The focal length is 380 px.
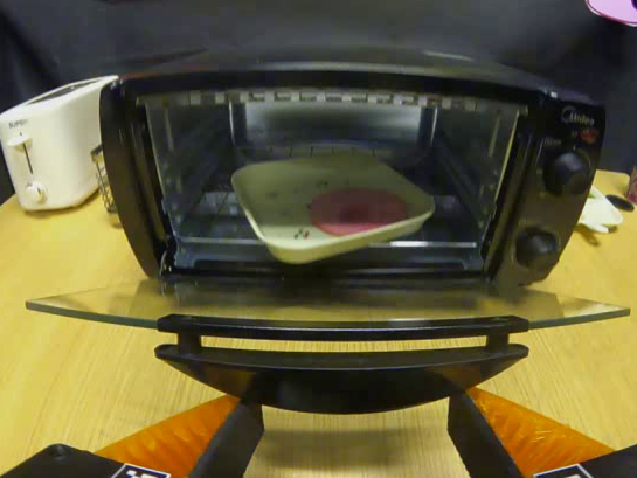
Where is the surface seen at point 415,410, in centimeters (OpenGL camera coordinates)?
(5.9, -12.6, -21.1)

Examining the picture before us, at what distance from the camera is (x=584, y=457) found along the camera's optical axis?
0.068 metres

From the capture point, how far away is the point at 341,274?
0.281 metres

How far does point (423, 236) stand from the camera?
285mm

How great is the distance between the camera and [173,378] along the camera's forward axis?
235 millimetres

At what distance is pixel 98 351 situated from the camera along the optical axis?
0.250m

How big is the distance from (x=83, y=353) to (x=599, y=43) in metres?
1.006

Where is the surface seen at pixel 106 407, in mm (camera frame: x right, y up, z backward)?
(-155, -132, -208)

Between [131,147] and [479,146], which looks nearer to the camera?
[131,147]

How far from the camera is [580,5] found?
0.474m

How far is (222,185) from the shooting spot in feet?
1.208

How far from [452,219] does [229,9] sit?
572 millimetres

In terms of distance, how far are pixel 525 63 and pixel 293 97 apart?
24.62 inches

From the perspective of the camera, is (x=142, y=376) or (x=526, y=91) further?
(x=142, y=376)

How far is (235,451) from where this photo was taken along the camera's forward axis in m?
0.107

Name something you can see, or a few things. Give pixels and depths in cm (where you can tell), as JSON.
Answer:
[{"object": "black electric oven", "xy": [344, 160], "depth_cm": 36.0}, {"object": "white toaster", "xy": [46, 144]}, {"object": "pale plate", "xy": [333, 208], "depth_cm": 29.6}]

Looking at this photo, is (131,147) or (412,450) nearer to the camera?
(412,450)

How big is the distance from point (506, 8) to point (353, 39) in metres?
0.309
